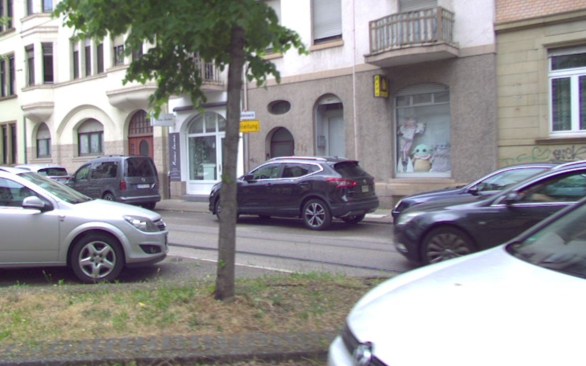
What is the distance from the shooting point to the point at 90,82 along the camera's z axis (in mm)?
23245

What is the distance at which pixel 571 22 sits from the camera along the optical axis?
13.1 meters

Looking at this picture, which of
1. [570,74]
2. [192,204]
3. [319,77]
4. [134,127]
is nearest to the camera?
[570,74]

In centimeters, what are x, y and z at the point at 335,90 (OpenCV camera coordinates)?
(125, -273, 1646)

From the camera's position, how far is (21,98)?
2729 cm

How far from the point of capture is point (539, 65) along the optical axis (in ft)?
44.1

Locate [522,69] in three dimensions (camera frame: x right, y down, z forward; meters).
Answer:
(5.45, -2.69, 13.66)

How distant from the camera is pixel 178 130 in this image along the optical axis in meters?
20.1

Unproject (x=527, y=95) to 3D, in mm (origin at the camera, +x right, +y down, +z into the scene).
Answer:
(5531, -2054, 13607)

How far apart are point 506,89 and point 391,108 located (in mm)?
2871

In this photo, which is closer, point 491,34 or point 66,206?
point 66,206

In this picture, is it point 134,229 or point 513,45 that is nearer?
point 134,229

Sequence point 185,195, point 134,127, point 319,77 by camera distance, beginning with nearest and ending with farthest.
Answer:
1. point 319,77
2. point 185,195
3. point 134,127

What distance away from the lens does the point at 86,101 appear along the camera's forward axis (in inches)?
925

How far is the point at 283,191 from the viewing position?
40.0 ft

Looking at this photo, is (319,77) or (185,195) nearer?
(319,77)

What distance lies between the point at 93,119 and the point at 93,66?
7.81 feet

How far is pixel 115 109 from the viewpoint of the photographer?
22270mm

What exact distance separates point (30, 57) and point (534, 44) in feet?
74.9

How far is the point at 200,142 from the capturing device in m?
21.5

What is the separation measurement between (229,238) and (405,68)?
753 centimetres

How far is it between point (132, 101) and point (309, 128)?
8.25m

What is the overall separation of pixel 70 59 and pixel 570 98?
20.9 metres
